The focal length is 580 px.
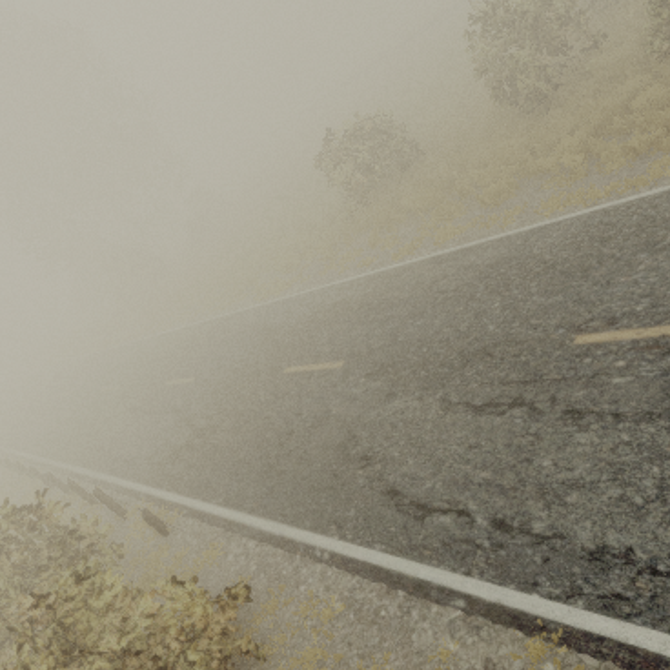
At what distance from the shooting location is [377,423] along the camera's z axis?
964 centimetres

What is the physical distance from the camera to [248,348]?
55.1 ft

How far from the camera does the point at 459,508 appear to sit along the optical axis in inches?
282

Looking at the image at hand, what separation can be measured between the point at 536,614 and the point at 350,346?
7459mm

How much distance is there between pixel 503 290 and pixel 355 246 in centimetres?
879

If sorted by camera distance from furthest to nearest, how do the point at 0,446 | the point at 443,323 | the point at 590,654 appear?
1. the point at 0,446
2. the point at 443,323
3. the point at 590,654

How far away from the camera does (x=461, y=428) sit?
322 inches

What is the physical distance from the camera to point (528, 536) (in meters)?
6.25

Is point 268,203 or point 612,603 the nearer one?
point 612,603

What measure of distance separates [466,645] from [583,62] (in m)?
16.0

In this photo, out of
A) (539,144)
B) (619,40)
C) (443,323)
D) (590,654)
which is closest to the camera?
(590,654)

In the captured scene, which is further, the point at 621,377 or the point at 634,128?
the point at 634,128

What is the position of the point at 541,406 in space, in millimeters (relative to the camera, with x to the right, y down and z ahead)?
(2657, 926, 7478)

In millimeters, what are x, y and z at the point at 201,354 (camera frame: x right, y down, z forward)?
(-4493, 645, 19573)

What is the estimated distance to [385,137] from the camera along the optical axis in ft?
65.4

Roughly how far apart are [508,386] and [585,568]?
300 cm

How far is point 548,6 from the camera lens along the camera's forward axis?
617 inches

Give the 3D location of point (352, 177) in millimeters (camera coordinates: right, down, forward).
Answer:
(586, -5332, 19767)

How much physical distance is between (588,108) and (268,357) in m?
9.94

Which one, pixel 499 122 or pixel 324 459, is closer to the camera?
pixel 324 459
